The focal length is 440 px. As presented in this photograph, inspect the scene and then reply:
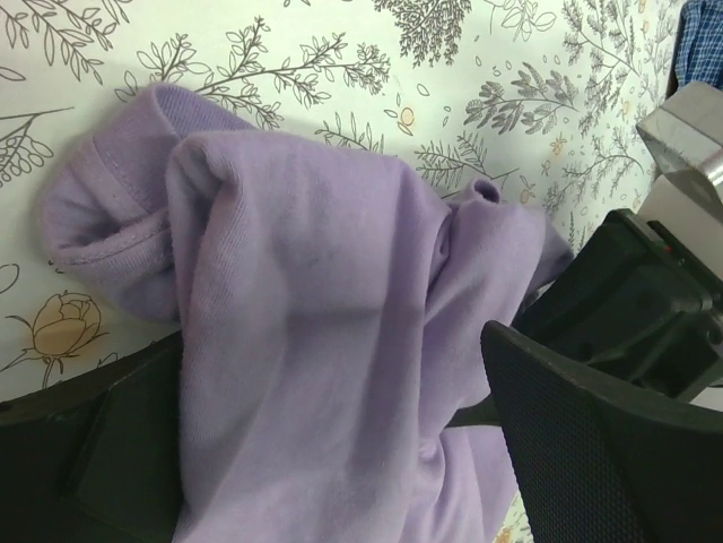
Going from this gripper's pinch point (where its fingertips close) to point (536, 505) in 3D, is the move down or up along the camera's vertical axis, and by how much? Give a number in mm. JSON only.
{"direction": "down", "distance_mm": 37}

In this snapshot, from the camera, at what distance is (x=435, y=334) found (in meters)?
0.180

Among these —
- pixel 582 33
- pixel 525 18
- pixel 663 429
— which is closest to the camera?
pixel 663 429

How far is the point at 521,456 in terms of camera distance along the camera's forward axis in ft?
0.371

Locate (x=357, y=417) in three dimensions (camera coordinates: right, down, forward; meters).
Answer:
(0.002, 0.055, 0.171)

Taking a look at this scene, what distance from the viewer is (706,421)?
65 millimetres

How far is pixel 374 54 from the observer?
0.551ft

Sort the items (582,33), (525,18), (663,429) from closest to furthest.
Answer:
1. (663,429)
2. (525,18)
3. (582,33)

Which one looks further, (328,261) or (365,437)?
(365,437)

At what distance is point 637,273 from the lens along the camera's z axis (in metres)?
0.173

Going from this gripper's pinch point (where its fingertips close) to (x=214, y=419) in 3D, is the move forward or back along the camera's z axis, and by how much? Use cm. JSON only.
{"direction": "back", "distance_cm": 3.0}

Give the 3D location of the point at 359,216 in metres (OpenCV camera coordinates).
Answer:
(0.002, -0.020, 0.148)

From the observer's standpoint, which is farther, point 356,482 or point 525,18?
point 525,18

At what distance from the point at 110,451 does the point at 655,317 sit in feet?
0.596

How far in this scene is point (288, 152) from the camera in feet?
0.410

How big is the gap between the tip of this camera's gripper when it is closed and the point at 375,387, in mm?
34

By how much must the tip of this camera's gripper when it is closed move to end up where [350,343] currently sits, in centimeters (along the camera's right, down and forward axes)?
(0.1, 0.6, 1.0)

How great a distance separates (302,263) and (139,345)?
57mm

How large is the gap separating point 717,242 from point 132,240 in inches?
8.17

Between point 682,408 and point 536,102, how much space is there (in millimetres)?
209

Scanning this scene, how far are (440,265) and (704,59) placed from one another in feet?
1.168

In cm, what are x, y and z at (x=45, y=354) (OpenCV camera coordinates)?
(-8.5, 2.2, 12.2)

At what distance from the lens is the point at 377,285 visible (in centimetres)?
15.9

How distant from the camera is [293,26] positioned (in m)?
0.145

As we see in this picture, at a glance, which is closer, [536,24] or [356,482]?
[356,482]

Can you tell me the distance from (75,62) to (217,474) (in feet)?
0.375

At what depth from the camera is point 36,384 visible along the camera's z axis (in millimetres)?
122
